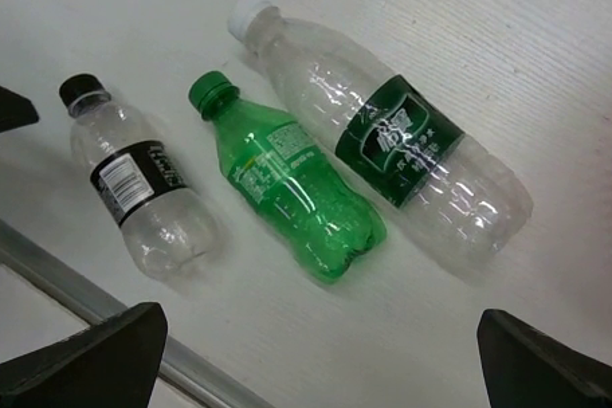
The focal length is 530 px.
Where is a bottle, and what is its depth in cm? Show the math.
Pixel: (278, 168)
Edge pixels: (199, 77), (355, 257)
Size in the image = sqrt((355 - 199)**2 + (257 - 77)**2) = 238 px
Real size ~ 15.9 cm
Distance from the camera = focal length * real size / size in the image = 530 * 15.9 / 238 = 35.4 cm
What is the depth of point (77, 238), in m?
0.425
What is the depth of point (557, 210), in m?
0.351
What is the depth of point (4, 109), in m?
0.300
